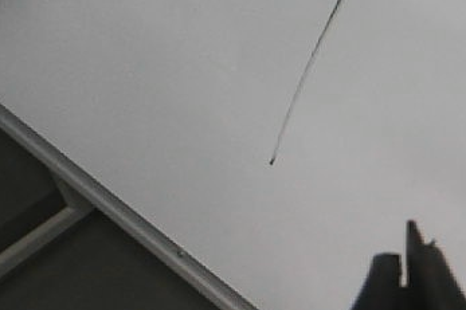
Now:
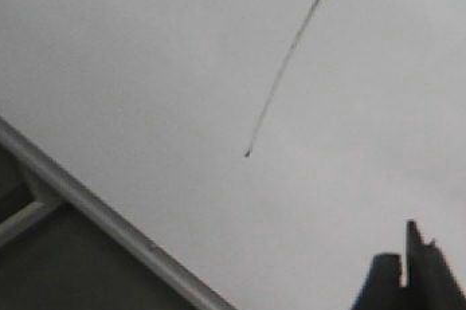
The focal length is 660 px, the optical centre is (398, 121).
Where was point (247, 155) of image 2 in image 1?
[272, 162]
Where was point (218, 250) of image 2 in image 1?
[244, 255]
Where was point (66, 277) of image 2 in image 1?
[97, 279]
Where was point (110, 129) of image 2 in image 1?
[136, 138]
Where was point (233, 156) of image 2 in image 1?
[256, 162]
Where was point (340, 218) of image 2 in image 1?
[364, 222]
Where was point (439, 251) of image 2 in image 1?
on the gripper
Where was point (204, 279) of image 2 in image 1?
[231, 285]
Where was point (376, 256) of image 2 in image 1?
on the gripper
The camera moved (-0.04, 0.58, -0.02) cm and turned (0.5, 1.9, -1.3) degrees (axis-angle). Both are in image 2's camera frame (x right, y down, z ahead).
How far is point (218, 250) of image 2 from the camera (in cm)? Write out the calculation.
Match in image 1: (244, 255)
Lens distortion: small
With the camera's turn undone = (244, 255) rotated by (-0.5, -1.9, 1.3) degrees = (217, 258)
Shift in y = 258 - 250 = 8 px, too small to triangulate
Depth by eye: about 43.1 cm
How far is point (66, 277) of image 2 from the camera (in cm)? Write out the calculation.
Match in image 1: (97, 279)
Lens distortion: small
With the camera's turn undone = (97, 279) rotated by (-0.5, -1.9, 1.3) degrees = (66, 280)
Shift in y = 280 - 277 = 3 px, too small to triangulate
Depth by eye: about 115.8 cm
